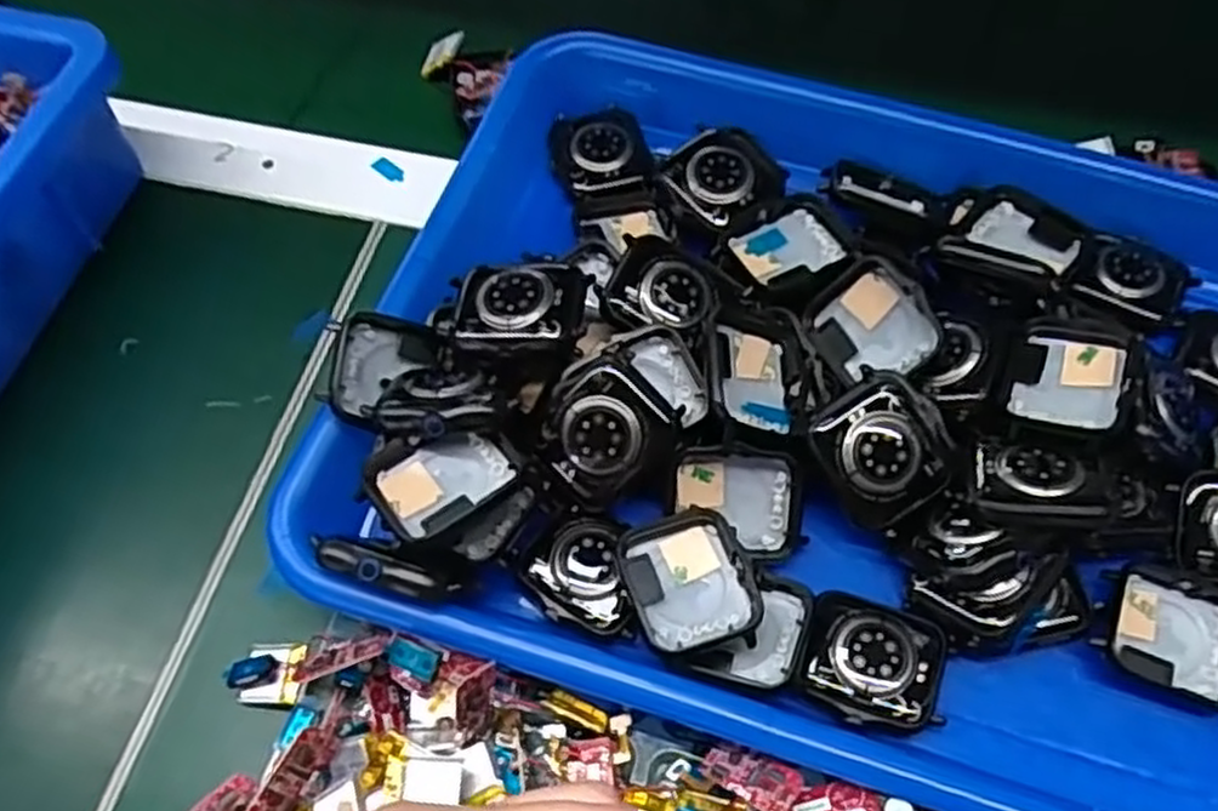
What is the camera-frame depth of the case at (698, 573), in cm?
27.3
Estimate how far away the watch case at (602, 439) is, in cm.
27.8
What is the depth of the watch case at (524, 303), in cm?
28.8
